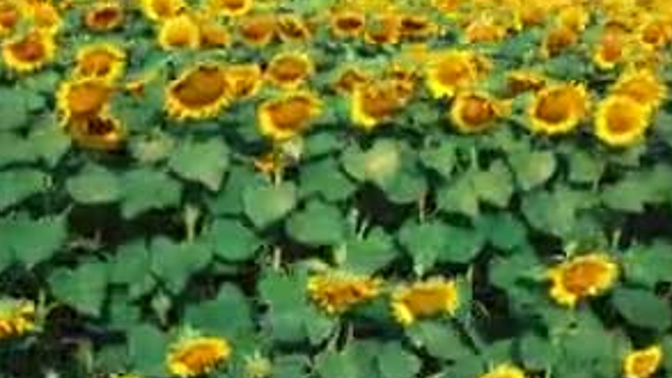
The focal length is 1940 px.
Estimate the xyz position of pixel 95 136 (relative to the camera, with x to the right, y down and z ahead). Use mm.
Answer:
(-539, -118, 4328)

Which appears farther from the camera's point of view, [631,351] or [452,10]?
[452,10]

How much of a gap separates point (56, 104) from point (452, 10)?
10.1 ft

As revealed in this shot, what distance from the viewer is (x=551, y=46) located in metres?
5.43

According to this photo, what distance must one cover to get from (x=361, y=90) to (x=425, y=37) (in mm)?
1484

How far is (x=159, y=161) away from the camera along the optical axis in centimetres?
431

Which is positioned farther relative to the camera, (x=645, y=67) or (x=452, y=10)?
(x=452, y=10)

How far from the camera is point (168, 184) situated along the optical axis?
14.0ft

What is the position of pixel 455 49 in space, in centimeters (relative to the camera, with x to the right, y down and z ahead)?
(32, -37, 518)

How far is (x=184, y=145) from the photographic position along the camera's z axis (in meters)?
4.32

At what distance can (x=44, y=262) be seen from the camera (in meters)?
4.29

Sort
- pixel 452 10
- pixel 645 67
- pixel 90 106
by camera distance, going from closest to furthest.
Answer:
pixel 90 106 → pixel 645 67 → pixel 452 10

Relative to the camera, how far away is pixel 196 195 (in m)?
4.35

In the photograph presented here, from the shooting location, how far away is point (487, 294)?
4.61 metres

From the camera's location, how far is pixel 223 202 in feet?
14.2

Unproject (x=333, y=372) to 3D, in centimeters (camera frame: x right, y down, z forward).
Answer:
(-1, 41, 433)

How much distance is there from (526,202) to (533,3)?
2320mm

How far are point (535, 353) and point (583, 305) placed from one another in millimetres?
203

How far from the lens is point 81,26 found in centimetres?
588

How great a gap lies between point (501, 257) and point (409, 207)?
24cm

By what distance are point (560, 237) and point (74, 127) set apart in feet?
3.70

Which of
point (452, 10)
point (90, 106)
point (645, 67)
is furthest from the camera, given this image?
point (452, 10)

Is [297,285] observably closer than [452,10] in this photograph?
Yes
